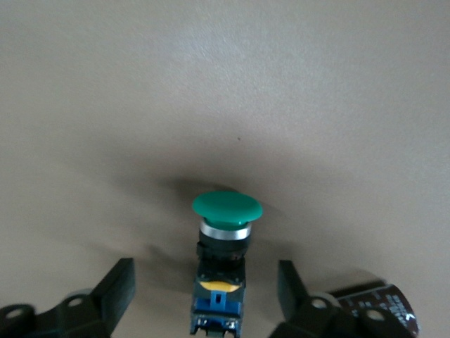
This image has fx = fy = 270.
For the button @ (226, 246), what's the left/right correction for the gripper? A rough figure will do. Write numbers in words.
right by one centimetre

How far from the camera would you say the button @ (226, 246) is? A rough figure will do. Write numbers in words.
fourteen centimetres

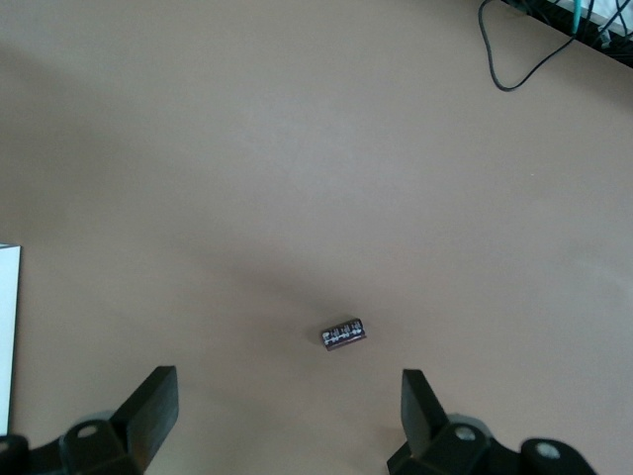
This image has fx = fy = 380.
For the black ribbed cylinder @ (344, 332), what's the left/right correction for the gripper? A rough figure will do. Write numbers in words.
right by five centimetres

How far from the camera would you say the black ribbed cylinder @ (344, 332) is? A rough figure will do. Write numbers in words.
fifty-six centimetres

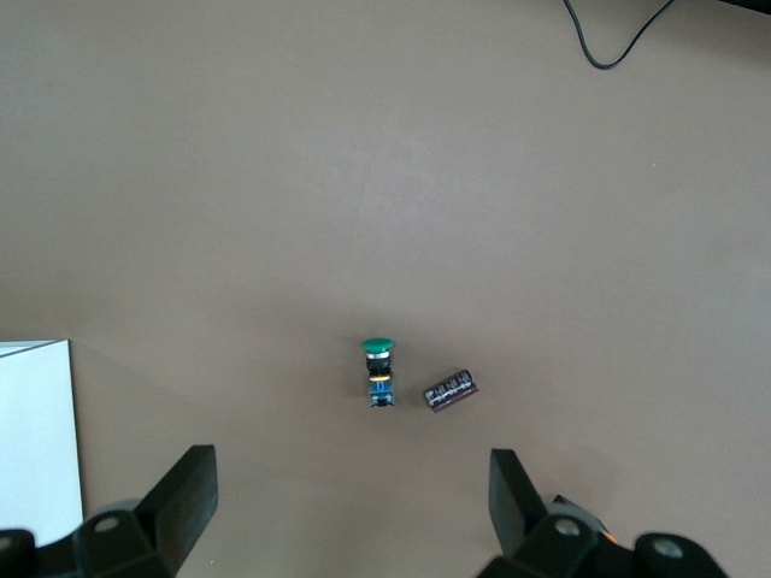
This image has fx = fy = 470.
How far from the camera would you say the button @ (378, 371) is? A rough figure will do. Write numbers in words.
fifty-five centimetres

